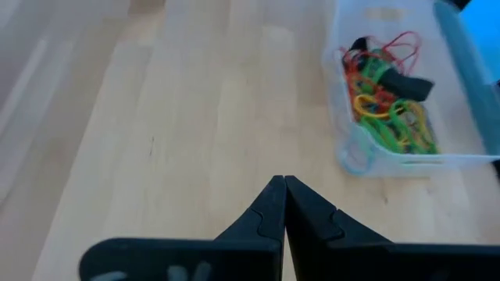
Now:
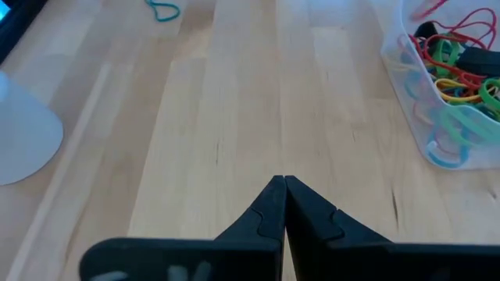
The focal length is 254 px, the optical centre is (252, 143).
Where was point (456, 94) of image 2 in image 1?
[373, 109]
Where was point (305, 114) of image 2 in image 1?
[241, 114]
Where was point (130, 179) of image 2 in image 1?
[61, 167]
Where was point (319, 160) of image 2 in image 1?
[247, 160]
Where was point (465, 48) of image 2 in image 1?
[389, 67]
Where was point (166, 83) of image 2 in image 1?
[107, 70]
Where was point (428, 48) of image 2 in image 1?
[360, 62]
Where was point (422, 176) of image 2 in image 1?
[334, 180]
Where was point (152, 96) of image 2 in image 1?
[91, 82]
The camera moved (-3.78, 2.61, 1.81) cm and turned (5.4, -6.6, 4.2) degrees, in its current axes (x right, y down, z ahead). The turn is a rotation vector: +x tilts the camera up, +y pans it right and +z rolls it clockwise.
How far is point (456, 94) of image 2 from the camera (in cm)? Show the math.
Same point in image 1: (373, 109)
Lens distortion: small
Without the rotation = (373, 109) rotated by (-5.4, 6.6, -4.2) degrees = (407, 121)
Parallax in x = 407 − 456 = -49 px
Pixels from centre = 407 − 252 = 155 px
Depth = (focal length × move right − pixels from centre × move ahead) ÷ parallax = (254 × (-3.78) − 155 × 1.81) ÷ (-49) = (-960.12 − 280.55) ÷ (-49) = -1240.67 ÷ (-49) = 25.3 cm
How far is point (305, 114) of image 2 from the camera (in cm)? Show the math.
Same point in image 1: (241, 114)
Lens distortion: small
Without the rotation = (241, 114) rotated by (-5.4, 6.6, -4.2) degrees = (269, 138)
Parallax in x = 269 − 305 = -36 px
Pixels from centre = 269 − 252 = 17 px
Depth = (focal length × move right − pixels from centre × move ahead) ÷ parallax = (254 × (-3.78) − 17 × 1.81) ÷ (-36) = (-960.12 − 30.77) ÷ (-36) = -990.89 ÷ (-36) = 27.5 cm
